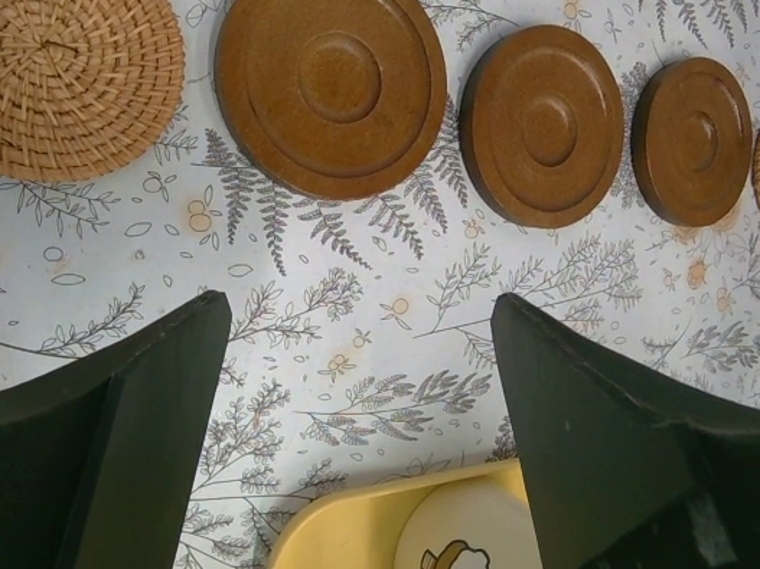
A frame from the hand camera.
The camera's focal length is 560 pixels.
Q1. Measured from the gripper's fingertips, which is closer: the woven coaster seen at (46, 45) or the yellow tray seen at (355, 527)?
A1. the woven coaster

Q2. To reach the wooden coaster seen at (332, 68), does the woven coaster seen at (46, 45) need to go left or right, judging by the image?
A2. right

Q3. In the frame, which way do you look from the yellow tray seen at (355, 527) to find the wooden coaster seen at (332, 68): down or up?
A3. up

Q4. Does moving the gripper forward 200 millimeters result in the fingertips stopping short of the wooden coaster seen at (332, 68)?
A4. nope

